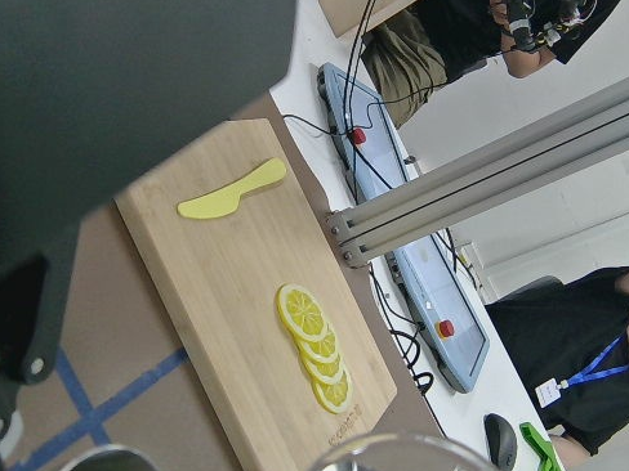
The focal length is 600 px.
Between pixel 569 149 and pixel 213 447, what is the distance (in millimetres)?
410

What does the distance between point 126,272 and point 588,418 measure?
5.311 ft

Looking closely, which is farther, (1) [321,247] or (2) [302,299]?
(1) [321,247]

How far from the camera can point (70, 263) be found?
18.6cm

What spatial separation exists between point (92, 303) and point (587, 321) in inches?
61.30

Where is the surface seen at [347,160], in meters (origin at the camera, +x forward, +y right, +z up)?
(1.013, 0.056, 0.129)

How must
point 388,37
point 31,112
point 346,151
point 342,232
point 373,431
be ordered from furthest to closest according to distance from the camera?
1. point 388,37
2. point 346,151
3. point 342,232
4. point 373,431
5. point 31,112

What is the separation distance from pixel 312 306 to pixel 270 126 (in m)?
0.205

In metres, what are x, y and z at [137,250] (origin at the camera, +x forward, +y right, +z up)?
(0.445, -0.129, -0.011)

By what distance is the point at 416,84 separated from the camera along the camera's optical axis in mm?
1538

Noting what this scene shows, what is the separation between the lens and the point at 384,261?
1025mm

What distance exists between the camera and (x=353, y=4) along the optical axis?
4.050 ft

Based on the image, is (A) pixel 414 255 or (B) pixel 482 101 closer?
(A) pixel 414 255

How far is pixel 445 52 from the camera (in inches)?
63.12

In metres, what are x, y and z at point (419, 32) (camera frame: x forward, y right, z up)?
(1.555, 0.279, 0.539)

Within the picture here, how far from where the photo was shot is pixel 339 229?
674 millimetres

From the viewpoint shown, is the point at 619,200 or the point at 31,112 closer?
the point at 31,112

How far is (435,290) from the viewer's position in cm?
108.6

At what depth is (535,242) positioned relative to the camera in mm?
2494

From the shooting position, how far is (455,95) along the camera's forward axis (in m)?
2.456

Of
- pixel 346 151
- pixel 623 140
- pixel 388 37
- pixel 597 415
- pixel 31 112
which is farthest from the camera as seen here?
pixel 597 415
